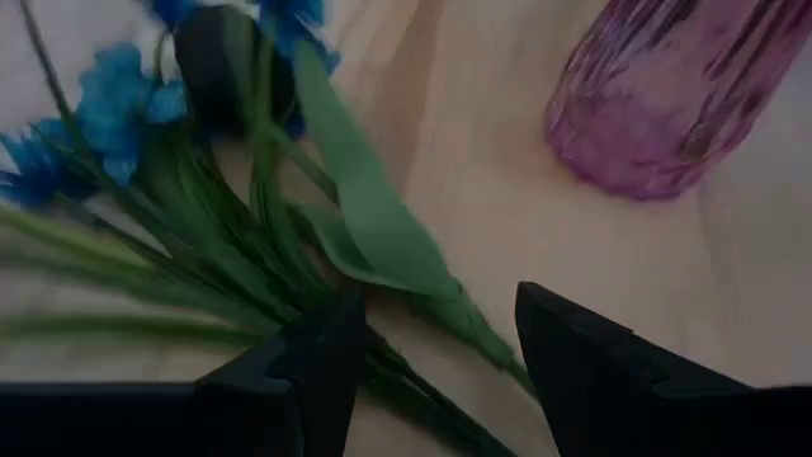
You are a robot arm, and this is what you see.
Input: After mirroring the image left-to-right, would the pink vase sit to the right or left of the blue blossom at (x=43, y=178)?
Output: Left.
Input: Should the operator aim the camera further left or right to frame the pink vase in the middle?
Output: Right.
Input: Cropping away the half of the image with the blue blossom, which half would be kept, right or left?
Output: Right.
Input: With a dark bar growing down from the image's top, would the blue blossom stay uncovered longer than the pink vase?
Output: Yes.
